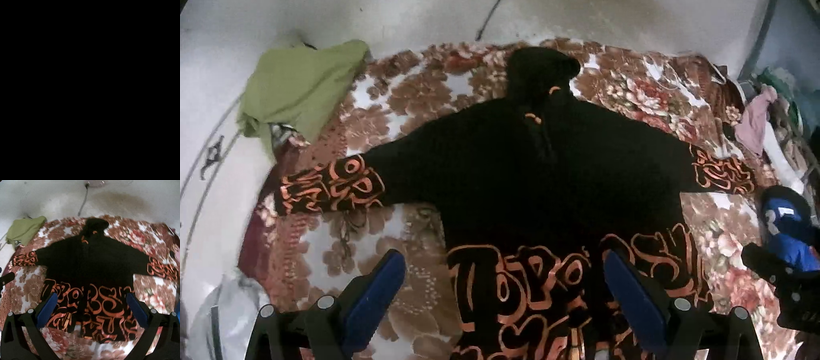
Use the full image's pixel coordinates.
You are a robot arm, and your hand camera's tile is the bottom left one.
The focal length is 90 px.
Input: What's the length of the vector from the large black hooded jacket seen at (90, 262) to the spot at pixel (160, 235)?
Output: About 81.1 cm.
Input: From this vantage point, how far off is the large black hooded jacket seen at (90, 262)?
Output: About 49.7 cm.
Input: Depth order question: does the spot at pixel (160, 288) come after the spot at pixel (81, 326) going away from the camera?
Output: Yes.
Input: What's the range from the camera to the spot at pixel (160, 235)?
Output: About 61.2 cm.
Input: Figure out whether the spot at pixel (47, 327) or the spot at pixel (72, 264) is nearer the camera.
Output: The spot at pixel (47, 327).
Input: What's the range from the camera to the spot at pixel (73, 303)?
Output: About 37.6 cm.
Input: How far off is the spot at pixel (78, 286) from whoever took this picture?
Output: About 42.4 cm.
Input: How much is the distance from the spot at pixel (78, 286) to the spot at pixel (73, 303)?
Output: About 9.0 cm.
